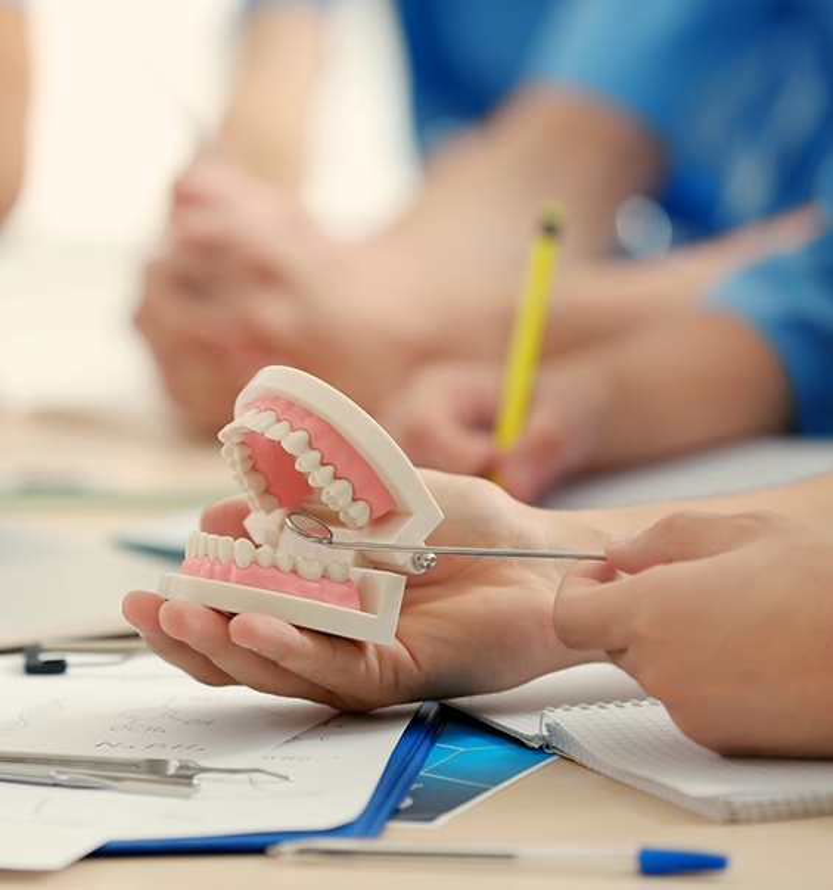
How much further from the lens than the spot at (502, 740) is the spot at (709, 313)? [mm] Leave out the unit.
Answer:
579
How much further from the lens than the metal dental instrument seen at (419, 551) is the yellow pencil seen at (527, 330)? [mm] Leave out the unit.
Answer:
419
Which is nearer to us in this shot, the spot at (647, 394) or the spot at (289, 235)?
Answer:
spot at (647, 394)
